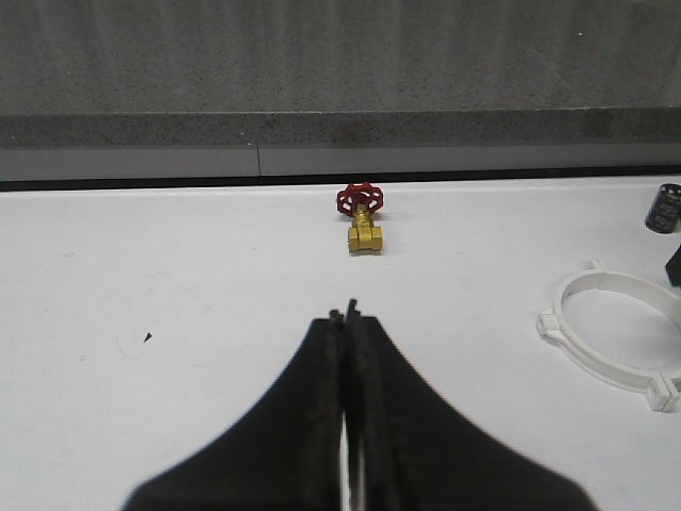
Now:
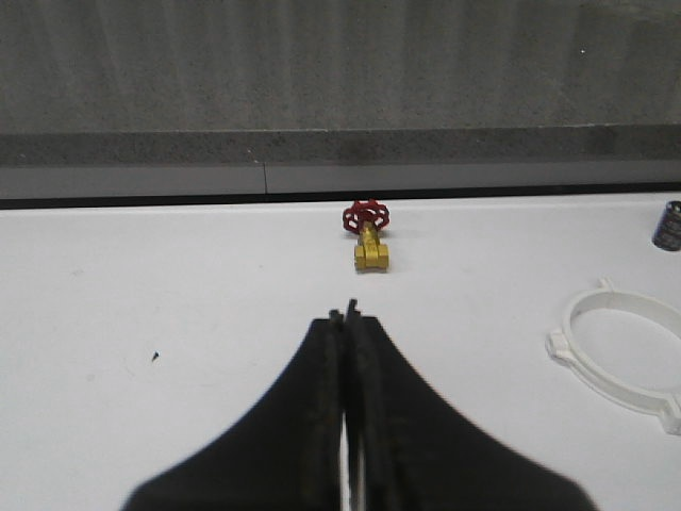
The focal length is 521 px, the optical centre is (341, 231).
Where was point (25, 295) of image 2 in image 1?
[17, 277]
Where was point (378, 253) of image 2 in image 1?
[371, 236]
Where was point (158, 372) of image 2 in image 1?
[150, 352]
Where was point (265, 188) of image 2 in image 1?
[258, 171]
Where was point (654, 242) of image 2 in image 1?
[647, 224]
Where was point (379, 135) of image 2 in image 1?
[373, 117]
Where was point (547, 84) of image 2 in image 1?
[543, 66]
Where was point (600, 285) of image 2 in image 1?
[592, 267]
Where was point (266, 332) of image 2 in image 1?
[259, 314]
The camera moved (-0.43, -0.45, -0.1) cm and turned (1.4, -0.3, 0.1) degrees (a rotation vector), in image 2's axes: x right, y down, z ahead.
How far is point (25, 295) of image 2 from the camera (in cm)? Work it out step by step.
Match in image 1: (17, 277)
Lens distortion: small
With the camera's turn undone = (17, 277) rotated by (-1.4, 0.3, -0.1) degrees = (20, 290)
Shift in x = 20 - 25 = -5 px, too small to triangulate
Depth ~ 50.7 cm
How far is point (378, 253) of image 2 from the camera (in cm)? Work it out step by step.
Match in image 1: (371, 236)
Lens distortion: small
With the camera's turn undone = (371, 236) rotated by (-1.4, 0.3, -0.1) degrees = (374, 249)
Shift in x = 374 - 378 = -4 px, too small to triangulate
Depth ~ 52.4 cm
